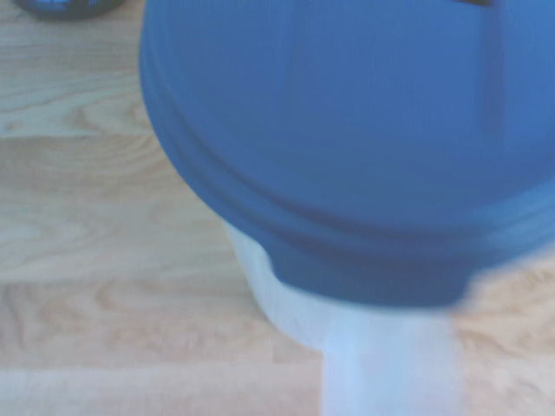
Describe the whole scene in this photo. A pale, whitish container with a large blue lid is seen from above on a light wooden surface. Part of a dark object shows at the top left edge. The picture is somewhat blurry.
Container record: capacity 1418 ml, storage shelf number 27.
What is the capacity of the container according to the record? The container's capacity is 1418 ml.
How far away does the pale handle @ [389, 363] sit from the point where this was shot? Roughly 11.6 in
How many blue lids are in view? There is one blue lid.
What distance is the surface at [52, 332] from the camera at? Roughly 12.2 in
